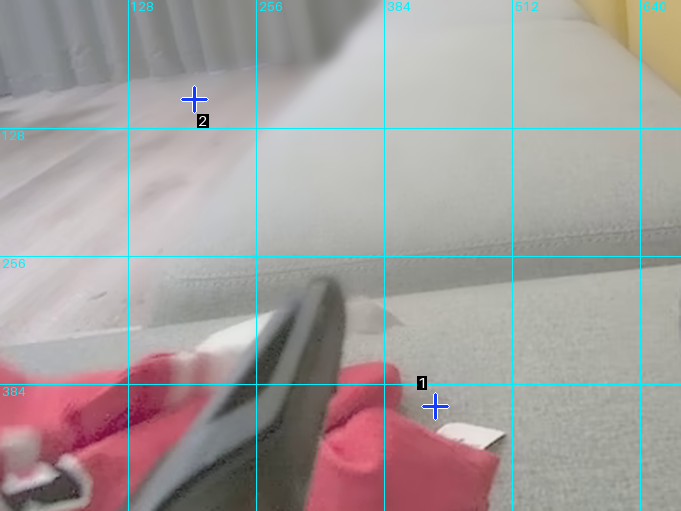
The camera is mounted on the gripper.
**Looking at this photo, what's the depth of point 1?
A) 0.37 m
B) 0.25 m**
A)

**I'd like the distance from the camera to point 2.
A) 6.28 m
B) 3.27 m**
B)

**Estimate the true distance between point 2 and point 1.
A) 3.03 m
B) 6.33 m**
A)

